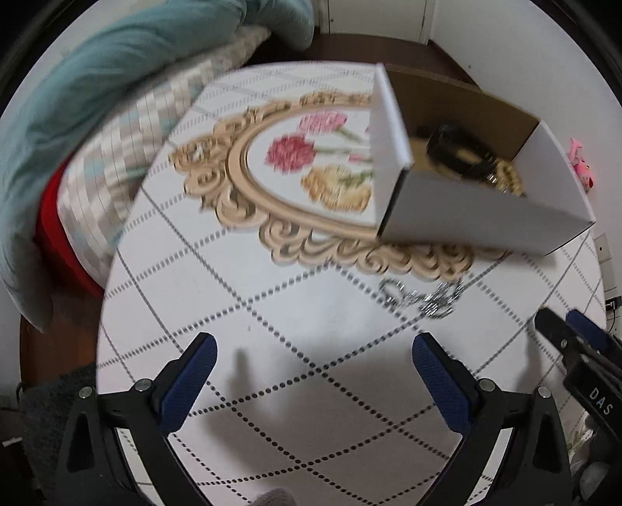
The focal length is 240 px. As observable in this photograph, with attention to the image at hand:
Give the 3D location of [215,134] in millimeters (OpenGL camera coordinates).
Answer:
(-104, 138, -210)

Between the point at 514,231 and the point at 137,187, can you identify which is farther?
the point at 137,187

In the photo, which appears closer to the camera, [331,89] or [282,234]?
[282,234]

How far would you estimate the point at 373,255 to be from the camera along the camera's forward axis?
0.512 feet

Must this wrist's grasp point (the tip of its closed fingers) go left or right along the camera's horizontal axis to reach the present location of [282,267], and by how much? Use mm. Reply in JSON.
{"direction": "left", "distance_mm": 20}

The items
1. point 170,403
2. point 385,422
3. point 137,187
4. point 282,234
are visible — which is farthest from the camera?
point 137,187

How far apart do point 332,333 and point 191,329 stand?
9.6cm

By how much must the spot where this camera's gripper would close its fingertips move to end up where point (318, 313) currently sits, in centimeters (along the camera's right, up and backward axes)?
(0.3, 0.5, -1.5)

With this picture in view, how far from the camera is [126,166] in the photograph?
20.5 centimetres

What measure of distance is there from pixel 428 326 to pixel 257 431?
0.422 feet

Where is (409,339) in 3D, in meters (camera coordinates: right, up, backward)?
(0.061, -0.047, -0.136)

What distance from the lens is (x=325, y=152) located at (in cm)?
18.9

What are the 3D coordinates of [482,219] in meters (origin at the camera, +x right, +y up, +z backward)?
(0.103, 0.027, -0.117)

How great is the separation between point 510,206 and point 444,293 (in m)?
0.074

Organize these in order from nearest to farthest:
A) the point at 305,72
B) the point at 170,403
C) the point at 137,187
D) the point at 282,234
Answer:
1. the point at 170,403
2. the point at 282,234
3. the point at 137,187
4. the point at 305,72

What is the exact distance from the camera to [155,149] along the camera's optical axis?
0.235m

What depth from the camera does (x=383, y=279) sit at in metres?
0.150

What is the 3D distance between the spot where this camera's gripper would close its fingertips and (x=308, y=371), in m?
0.029

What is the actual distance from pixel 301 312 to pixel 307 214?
0.230 ft

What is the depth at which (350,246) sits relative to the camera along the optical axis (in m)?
0.159

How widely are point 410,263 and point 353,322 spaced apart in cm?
5.6

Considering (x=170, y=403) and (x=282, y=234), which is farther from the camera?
(x=282, y=234)

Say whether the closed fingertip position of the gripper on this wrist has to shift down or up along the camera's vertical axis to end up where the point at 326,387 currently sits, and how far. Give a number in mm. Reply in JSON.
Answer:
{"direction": "down", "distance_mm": 39}

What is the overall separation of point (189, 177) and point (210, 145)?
0.043 m

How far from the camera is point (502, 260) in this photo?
0.148m

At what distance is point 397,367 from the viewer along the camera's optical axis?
0.131 m

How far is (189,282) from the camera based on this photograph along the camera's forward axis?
0.157m
